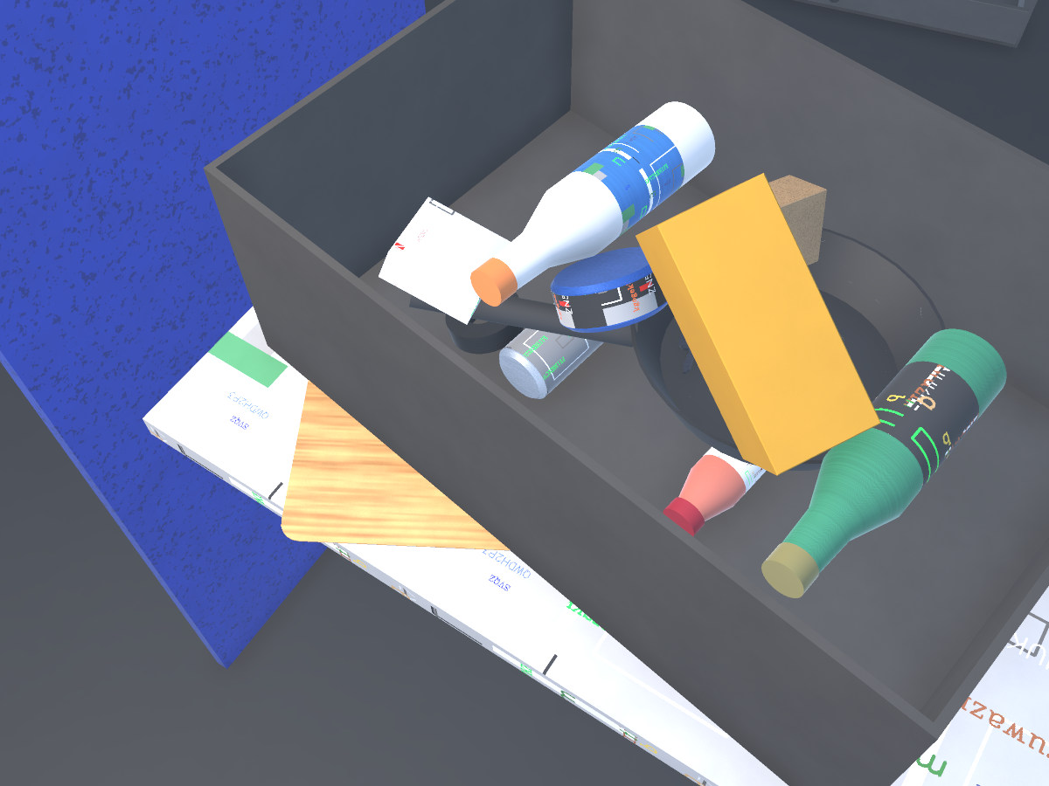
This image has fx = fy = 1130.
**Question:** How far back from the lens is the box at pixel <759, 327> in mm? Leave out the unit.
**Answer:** 693

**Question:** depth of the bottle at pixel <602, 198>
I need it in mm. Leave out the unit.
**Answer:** 821

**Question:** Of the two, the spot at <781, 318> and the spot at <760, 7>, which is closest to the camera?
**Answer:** spot at <781, 318>

